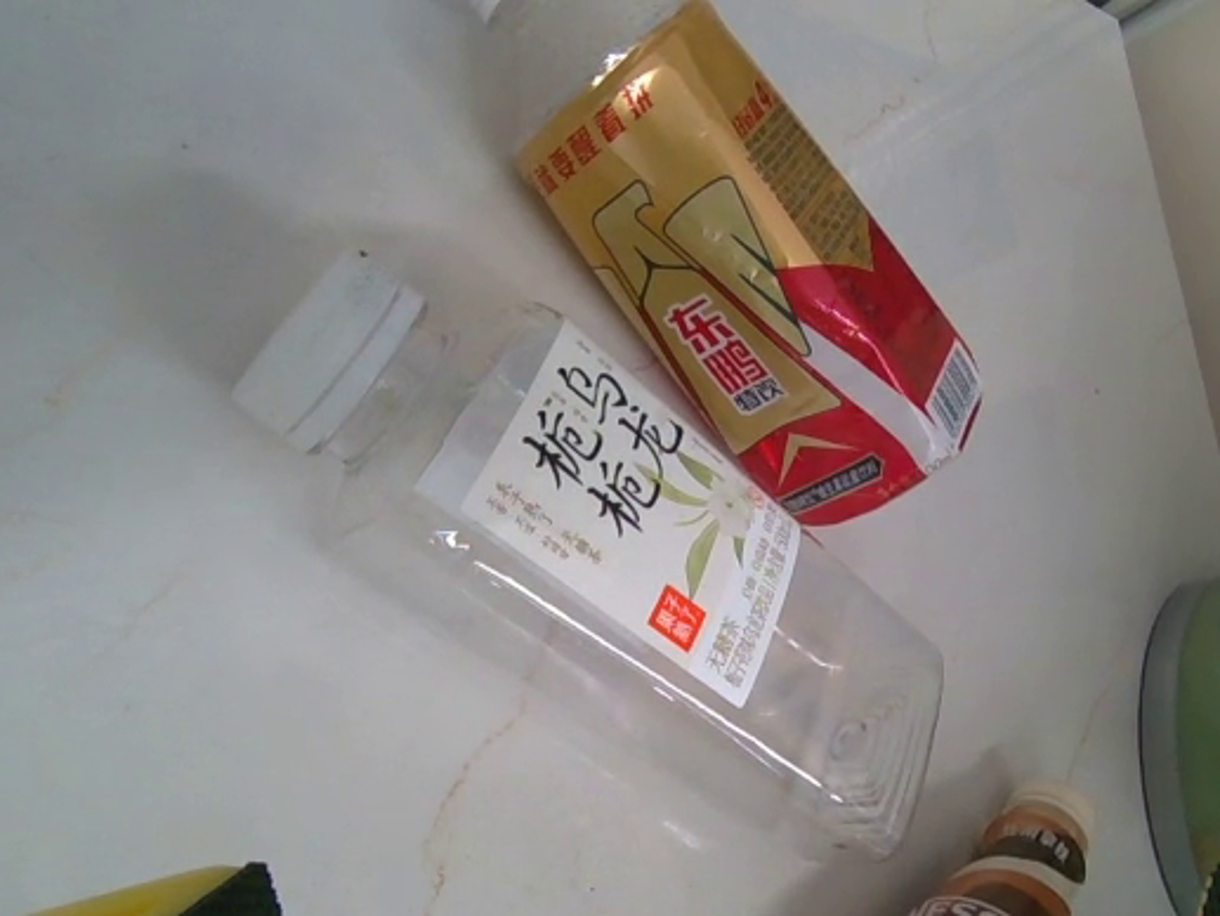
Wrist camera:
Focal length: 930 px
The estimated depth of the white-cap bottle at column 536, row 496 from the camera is 18.8 centimeters.
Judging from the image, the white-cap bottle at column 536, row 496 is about 19.1 centimeters long.
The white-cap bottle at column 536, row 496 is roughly 6.8 centimeters across.
